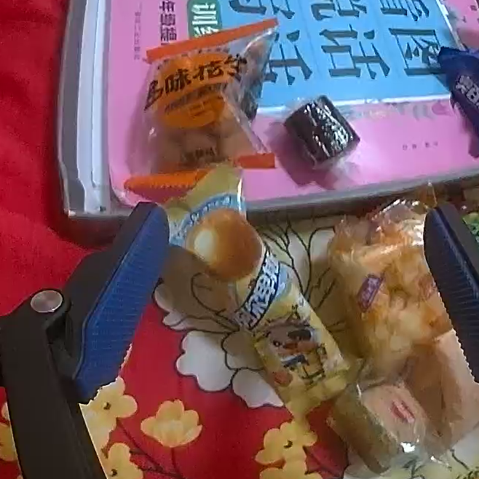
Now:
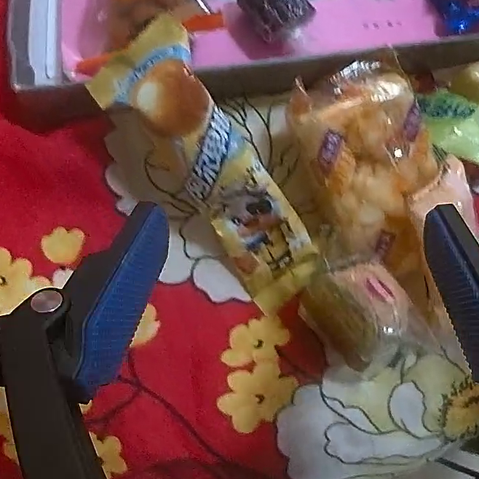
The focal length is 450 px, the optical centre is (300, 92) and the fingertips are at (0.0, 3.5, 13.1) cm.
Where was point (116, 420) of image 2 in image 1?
out of view
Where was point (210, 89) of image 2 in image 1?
[259, 227]
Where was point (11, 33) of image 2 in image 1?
[60, 146]
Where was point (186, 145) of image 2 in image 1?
[238, 287]
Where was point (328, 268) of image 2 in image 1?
[359, 392]
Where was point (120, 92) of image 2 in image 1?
[176, 234]
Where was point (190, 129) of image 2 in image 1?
[243, 274]
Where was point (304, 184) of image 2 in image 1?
[339, 307]
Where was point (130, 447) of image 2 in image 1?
out of view
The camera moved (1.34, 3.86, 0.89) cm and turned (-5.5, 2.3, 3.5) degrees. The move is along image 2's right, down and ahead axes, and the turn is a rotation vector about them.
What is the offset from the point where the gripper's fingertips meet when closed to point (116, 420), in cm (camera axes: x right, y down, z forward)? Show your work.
In image 1: out of view, so can't triangulate
Depth by eye: about 11.7 cm
Right of the camera: about -6.5 cm
Down from the camera: about 11.5 cm
Offset = (right, down, depth) - fingertips = (-6.5, 11.5, 11.7) - (0.0, 3.5, 13.1) = (-6.5, 8.0, -1.4) cm
Would closing now pinch that exact spot? no
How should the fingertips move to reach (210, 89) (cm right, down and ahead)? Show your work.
In image 1: (259, 227)
Lens distortion: small
Without the rotation = (259, 227) rotated by (5.5, -2.3, -3.5) degrees = (249, 184)
Disparity in y = 184 - 89 = 95 px
Pixels from centre = 184 - 92 = 92 px
Depth = (focal length * move down - pixels from centre * move ahead) / disparity = (450 * 3.86 - 92 * 0.89) / 95 = (1737 - 81.88) / 95 = 1655.12 / 95 = 17.4 cm
Right of the camera = (x - centre x) * depth / focal length = (210 - 300) * 17.4 / 450 = -3.5 cm
Down from the camera = (y - centre y) * depth / focal length = (89 - 92) * 17.4 / 450 = -0.1 cm
Offset = (right, down, depth) - fingertips = (-3.5, -0.1, 17.4) - (0.0, 3.5, 13.1) = (-3.5, -3.6, 4.3) cm
Would closing now pinch that exact spot? no
